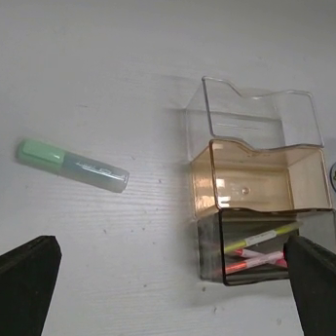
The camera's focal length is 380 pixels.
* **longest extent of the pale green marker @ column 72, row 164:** 117 mm.
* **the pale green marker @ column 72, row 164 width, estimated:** 27 mm.
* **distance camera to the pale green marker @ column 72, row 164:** 405 mm.
